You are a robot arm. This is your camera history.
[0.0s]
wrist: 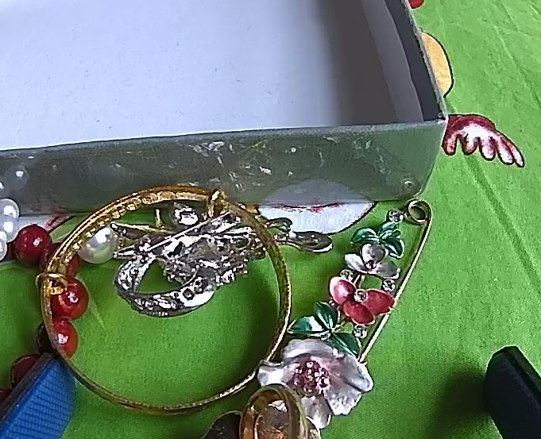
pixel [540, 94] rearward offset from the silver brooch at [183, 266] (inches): 2.2
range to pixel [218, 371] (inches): 4.5
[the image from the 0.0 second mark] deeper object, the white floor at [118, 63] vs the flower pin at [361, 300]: white floor
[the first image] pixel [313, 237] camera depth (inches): 5.3
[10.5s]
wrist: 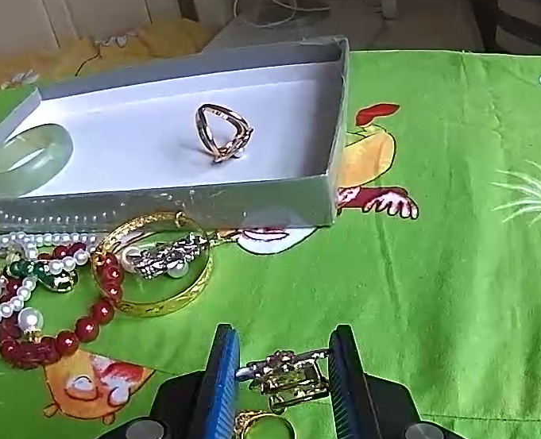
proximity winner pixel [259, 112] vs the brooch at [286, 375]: brooch at [286, 375]
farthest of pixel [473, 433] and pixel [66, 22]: pixel [66, 22]
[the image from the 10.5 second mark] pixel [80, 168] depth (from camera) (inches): 13.3
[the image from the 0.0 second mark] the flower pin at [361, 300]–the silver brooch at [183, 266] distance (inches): 1.7
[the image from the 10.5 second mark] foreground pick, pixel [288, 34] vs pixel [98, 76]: pixel [98, 76]
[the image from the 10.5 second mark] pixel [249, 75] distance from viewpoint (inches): 14.7
